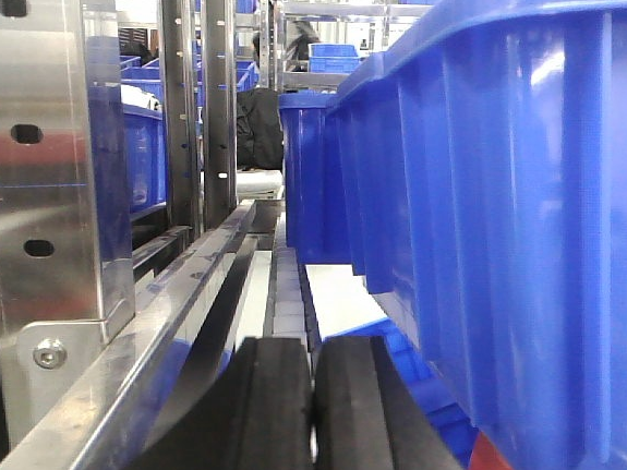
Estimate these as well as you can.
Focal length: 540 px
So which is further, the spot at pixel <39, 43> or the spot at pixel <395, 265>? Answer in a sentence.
Of the spot at pixel <39, 43> and the spot at pixel <395, 265>, the more remote from the camera is the spot at pixel <395, 265>.
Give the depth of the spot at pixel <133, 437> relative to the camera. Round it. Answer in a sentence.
The distance from the camera to the spot at pixel <133, 437> is 24 cm.
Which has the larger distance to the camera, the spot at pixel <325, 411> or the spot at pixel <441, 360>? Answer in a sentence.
Ranking the spot at pixel <325, 411> and the spot at pixel <441, 360> by depth, the farther comes out as the spot at pixel <441, 360>.
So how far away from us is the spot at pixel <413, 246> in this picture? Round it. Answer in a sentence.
The distance from the camera to the spot at pixel <413, 246> is 27 cm.
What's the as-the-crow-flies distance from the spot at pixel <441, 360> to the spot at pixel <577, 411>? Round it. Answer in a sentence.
Taking depth into account, the spot at pixel <441, 360> and the spot at pixel <577, 411> are 8 cm apart.
